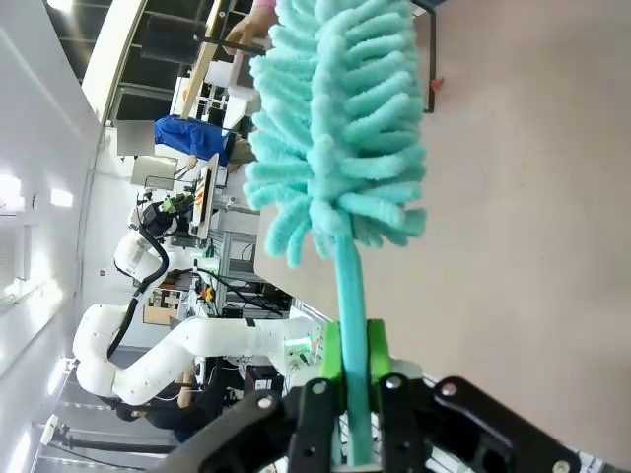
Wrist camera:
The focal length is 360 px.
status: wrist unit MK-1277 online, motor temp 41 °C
(1) At what distance from the camera does the teal duster at (339, 128) appear? (in inches) Roughly is fine.
Solution: 5 inches
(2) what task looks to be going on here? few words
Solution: robot handling a cleaning duster
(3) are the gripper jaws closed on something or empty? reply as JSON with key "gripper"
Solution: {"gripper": "closed on something"}
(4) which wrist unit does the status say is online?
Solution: The wrist unit online is MK-1277.
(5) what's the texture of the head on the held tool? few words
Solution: fluffy, with soft finger-like strands
(6) Let me know the depth of the spot at pixel (61, 120). (in inches) Roughly is fine.
Solution: 133 inches
